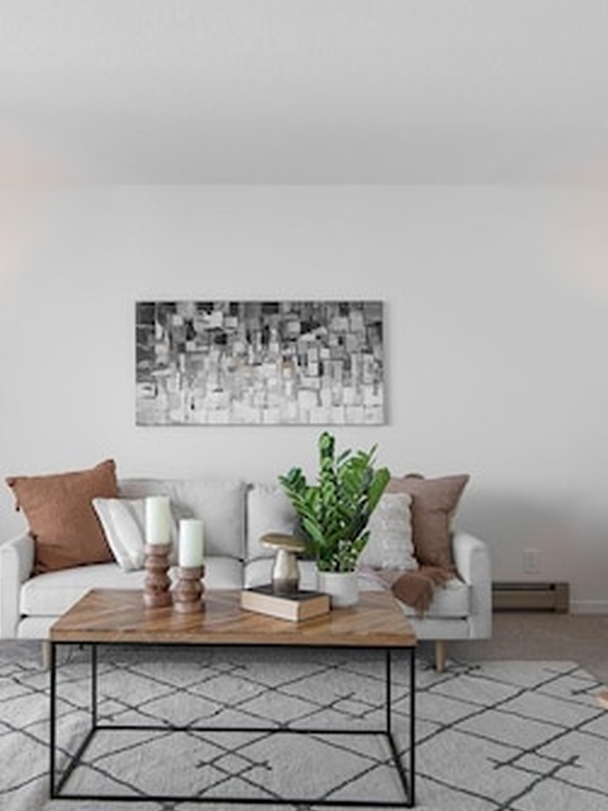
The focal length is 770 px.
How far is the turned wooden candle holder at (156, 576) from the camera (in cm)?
263.9
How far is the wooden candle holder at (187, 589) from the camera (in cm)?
256.8
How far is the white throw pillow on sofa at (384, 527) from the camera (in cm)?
370.1
